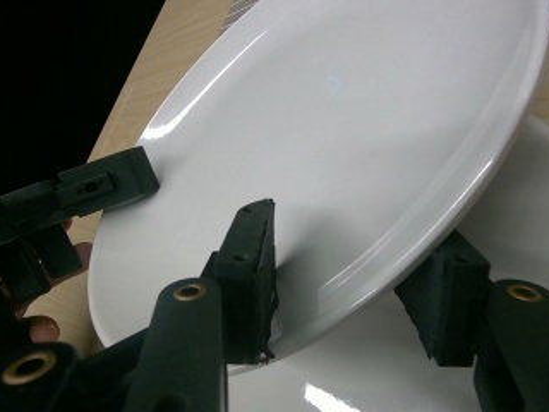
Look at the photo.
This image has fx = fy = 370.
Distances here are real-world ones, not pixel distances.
**Measure the straight-line distance from point 129,229 to point 397,71.**
144 millimetres

**Measure the straight-line distance from point 280,318 to point 544,81.**
118 millimetres

**Measure the straight-line distance from point 127,239 to point 472,170.**
163 millimetres

**How much distance separates the camera from point 397,71?**
128 millimetres

**Are the camera and point 129,229 separated by more than 90 millimetres?**
Yes

**What distance is point 544,81 from the camera at?**
119 millimetres

